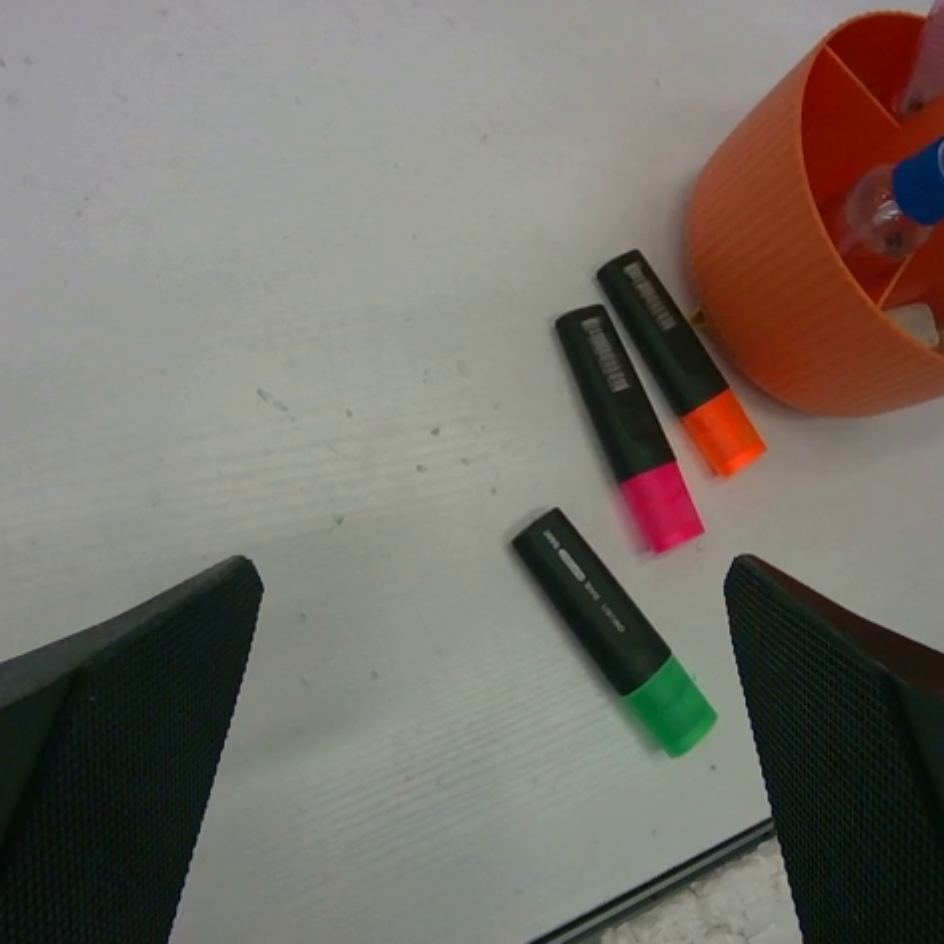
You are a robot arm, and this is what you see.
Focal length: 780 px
- lateral gap from the fingertips to the black green-capped marker @ (618, 636): 0.04 metres right
- fingertip distance (the orange-capped marker @ (694, 385)): 0.21 metres
- the orange organiser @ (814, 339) depth along approach from the gripper tips: 0.15 metres
